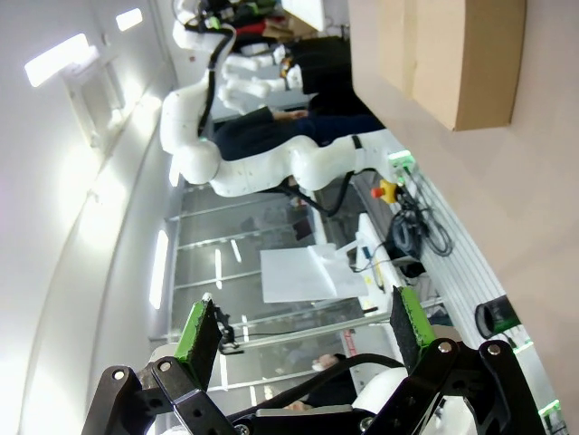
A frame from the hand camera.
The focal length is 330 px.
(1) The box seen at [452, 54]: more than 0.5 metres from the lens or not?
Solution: Nope
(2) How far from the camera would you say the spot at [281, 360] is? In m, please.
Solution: 3.28 metres
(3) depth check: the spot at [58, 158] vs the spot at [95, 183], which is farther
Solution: The spot at [95, 183]
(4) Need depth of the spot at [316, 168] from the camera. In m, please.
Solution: 0.91 metres
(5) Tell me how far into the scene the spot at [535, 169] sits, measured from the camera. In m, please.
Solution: 0.35 metres
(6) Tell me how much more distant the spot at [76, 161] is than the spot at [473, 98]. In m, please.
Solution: 2.30 metres
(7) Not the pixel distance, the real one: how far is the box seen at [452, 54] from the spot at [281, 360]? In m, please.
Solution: 3.40 metres
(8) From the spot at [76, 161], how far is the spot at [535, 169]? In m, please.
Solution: 3.33 metres
